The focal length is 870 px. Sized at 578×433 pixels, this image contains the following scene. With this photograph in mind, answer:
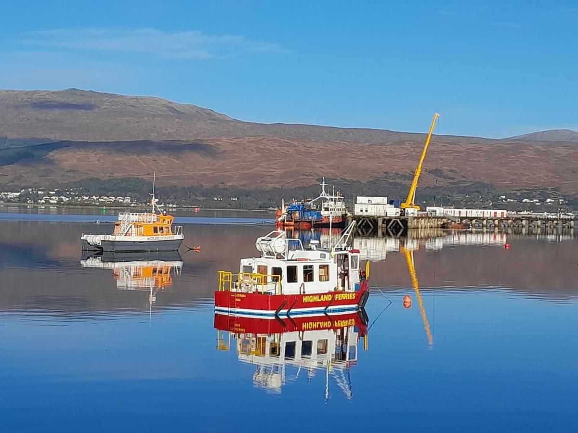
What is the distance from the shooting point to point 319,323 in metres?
29.7

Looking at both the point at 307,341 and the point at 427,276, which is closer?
the point at 307,341

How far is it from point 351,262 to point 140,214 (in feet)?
111

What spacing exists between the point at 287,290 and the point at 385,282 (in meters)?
15.1

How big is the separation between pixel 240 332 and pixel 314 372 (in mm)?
5391

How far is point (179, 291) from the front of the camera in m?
39.0

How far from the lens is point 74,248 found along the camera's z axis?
64312mm

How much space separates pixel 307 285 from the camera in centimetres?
3073

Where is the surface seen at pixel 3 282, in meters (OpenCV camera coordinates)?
(-13.37, 3.10, 40.50)

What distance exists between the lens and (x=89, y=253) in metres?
59.9

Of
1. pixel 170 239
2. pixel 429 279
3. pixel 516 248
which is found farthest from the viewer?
pixel 516 248

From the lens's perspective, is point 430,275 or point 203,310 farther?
point 430,275

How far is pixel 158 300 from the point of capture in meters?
35.8

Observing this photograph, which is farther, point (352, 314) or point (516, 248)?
point (516, 248)

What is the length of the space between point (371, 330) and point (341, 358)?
491 cm

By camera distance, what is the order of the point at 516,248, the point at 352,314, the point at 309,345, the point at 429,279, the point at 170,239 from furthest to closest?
the point at 516,248 > the point at 170,239 > the point at 429,279 > the point at 352,314 > the point at 309,345

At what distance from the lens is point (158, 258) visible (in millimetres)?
58094

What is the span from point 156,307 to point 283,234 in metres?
5.79

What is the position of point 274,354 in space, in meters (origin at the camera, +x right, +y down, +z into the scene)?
(-0.42, 3.95, 24.77)

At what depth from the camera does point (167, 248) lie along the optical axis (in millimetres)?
62438

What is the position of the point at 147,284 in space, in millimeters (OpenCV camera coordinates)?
(-6871, 3278, 41938)

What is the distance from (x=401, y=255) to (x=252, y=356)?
40.8 metres

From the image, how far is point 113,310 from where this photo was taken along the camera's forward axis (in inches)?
1282
